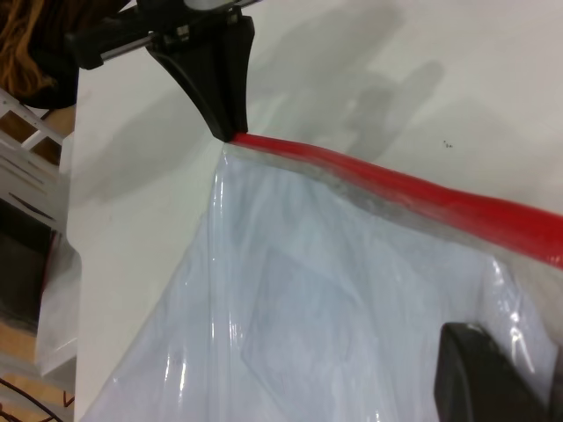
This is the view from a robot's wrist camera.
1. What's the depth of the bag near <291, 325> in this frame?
About 30.1 cm
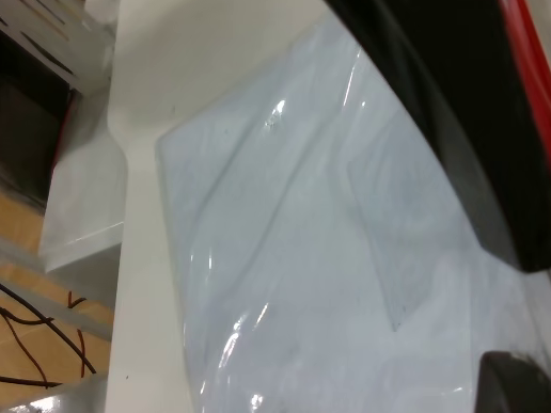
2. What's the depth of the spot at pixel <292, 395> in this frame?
About 26.9 cm
